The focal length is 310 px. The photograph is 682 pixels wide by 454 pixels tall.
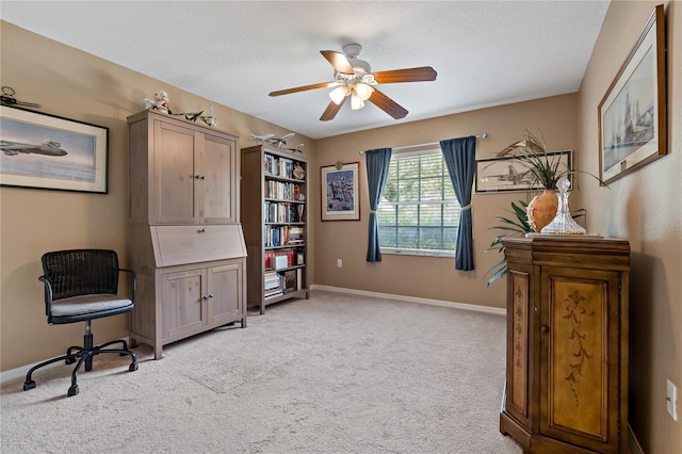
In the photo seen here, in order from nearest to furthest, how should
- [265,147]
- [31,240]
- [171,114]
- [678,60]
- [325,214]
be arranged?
[678,60] < [31,240] < [171,114] < [265,147] < [325,214]

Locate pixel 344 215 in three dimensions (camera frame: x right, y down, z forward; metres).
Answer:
(0.06, -0.18, 4.92)

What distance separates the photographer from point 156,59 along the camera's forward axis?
8.92ft

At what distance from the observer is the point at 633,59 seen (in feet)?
5.07

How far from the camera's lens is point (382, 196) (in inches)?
181

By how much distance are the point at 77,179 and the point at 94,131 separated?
435 millimetres

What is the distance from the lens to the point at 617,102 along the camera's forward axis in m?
1.84

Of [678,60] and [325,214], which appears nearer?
[678,60]

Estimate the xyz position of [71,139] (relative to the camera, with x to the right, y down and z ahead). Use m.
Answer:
(-2.16, -0.71, 2.50)

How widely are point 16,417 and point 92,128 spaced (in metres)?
2.10

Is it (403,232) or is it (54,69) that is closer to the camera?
(54,69)

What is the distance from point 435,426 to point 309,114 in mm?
3662

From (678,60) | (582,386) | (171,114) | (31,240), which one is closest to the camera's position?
(678,60)

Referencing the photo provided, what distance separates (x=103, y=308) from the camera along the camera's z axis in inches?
85.6

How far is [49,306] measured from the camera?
2000mm

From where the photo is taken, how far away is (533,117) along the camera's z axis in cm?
360

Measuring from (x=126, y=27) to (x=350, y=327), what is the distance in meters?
3.18

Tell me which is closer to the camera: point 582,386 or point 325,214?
point 582,386

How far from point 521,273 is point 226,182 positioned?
283cm

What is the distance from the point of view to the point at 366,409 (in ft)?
5.98

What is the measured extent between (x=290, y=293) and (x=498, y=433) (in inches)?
121

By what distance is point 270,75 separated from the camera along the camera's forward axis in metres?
3.03

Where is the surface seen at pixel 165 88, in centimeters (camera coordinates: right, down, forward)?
(-179, -141, 318)
